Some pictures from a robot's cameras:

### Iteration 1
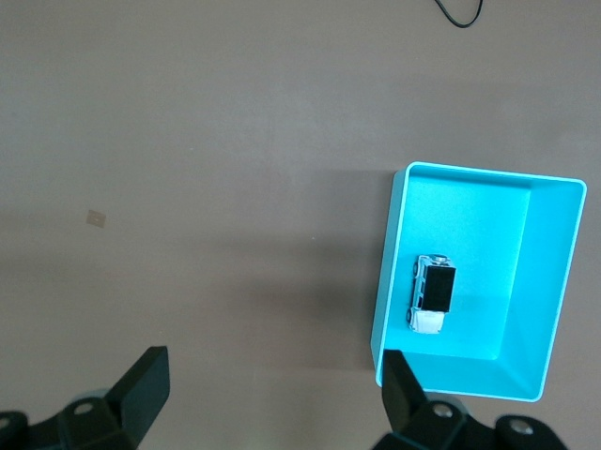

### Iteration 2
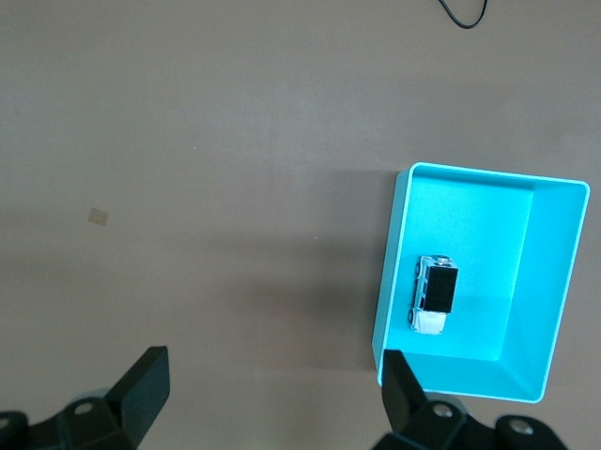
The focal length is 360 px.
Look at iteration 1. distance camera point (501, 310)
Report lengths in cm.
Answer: 60.3 cm
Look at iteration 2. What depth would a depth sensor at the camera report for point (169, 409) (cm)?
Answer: 62.9 cm
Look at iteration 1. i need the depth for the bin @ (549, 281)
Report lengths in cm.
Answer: 51.7 cm
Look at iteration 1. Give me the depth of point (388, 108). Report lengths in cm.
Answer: 56.1 cm
